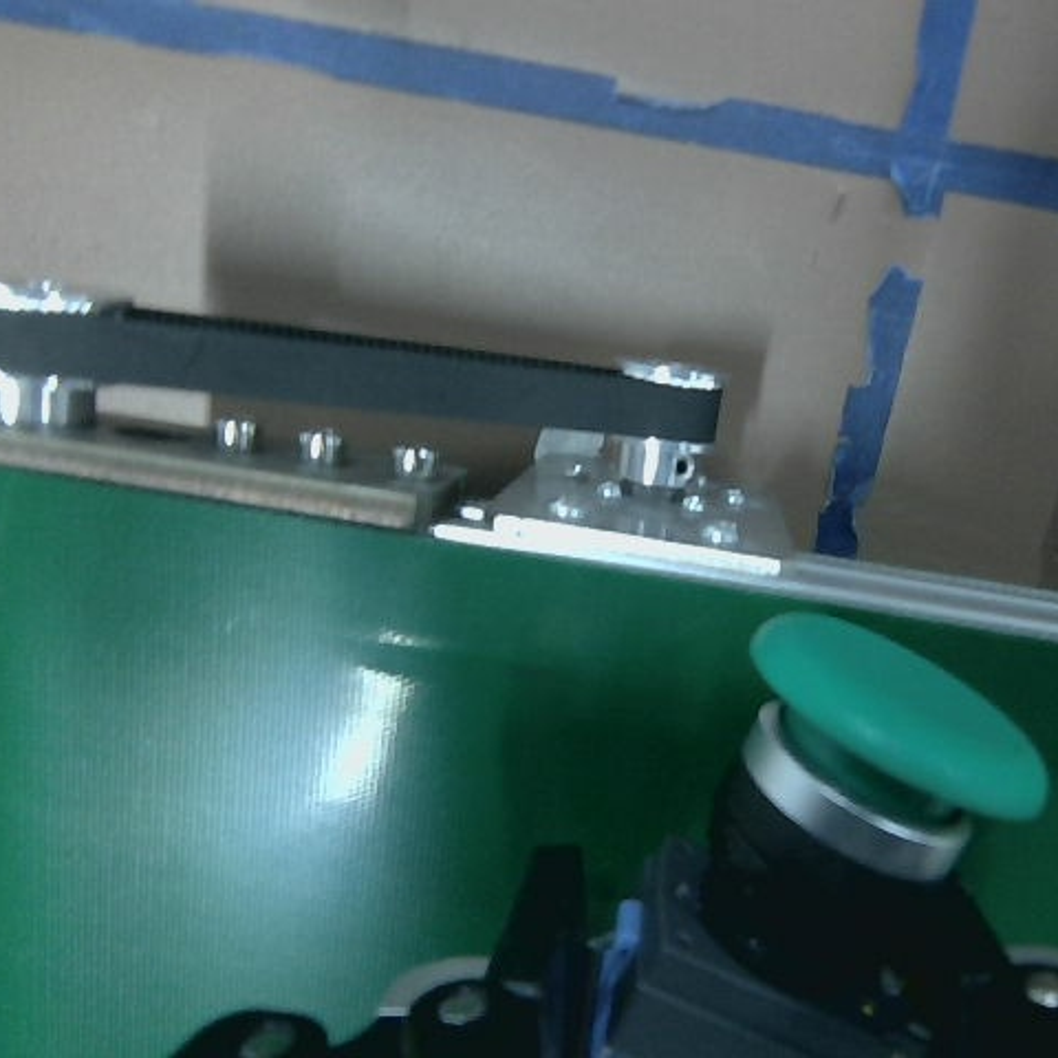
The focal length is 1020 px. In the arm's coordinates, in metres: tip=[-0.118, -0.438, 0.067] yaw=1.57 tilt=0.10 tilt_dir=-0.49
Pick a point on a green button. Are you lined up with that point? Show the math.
Green button: at (867, 693)
Spot straight below the gripper: (721, 715)
Gap right in the picture ≈ 0.017 m
Gap up in the picture ≈ 0.044 m
Picture right, in the arm's axes = (cos(yaw), sin(yaw)) = (cos(1.57), sin(1.57)) = (0.001, 1.000)
Picture up, in the arm's axes = (-sin(yaw), cos(yaw)) = (-1.000, 0.001)
Move = gap right · picture right + gap up · picture up = 0.017 · (0.001, 1.000) + 0.044 · (-1.000, 0.001) = (-0.044, 0.017) m
Target = tip + move = (-0.118, -0.438) + (-0.044, 0.017) = (-0.162, -0.421) m
Distance to move = √((-0.044)² + 0.017²) = 0.047 m
Lined up (within 0.02 m)? 0.047 ≥ 0.02, so no
